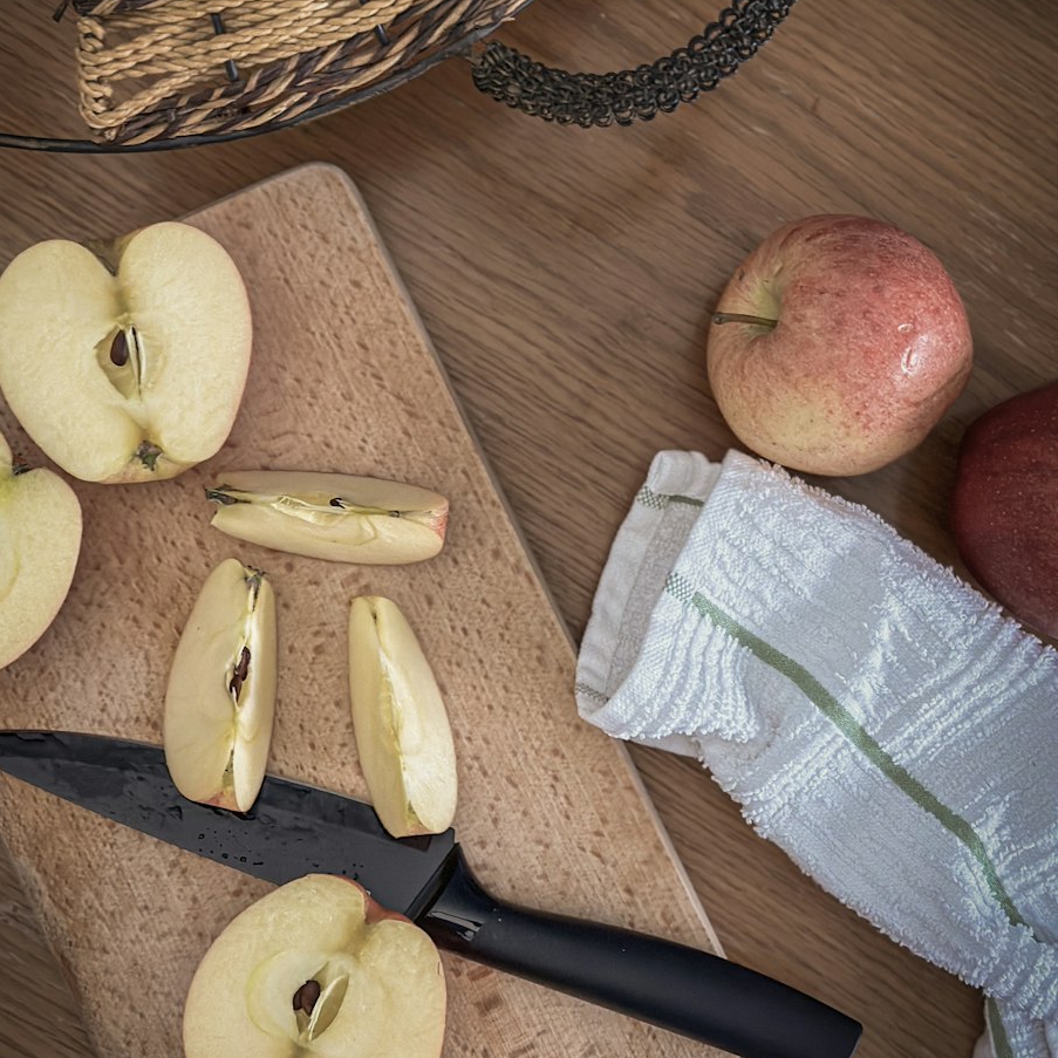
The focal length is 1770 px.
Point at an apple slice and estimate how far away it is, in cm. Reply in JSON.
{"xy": [321, 1017], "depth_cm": 46.3}
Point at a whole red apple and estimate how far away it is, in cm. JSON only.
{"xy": [837, 346], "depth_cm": 46.6}
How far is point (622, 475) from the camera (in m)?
0.511
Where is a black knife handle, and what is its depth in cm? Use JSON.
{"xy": [646, 981], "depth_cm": 47.2}
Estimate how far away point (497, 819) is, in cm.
49.6
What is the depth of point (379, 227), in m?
0.516
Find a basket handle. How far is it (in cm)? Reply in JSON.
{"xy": [719, 34], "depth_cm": 46.7}
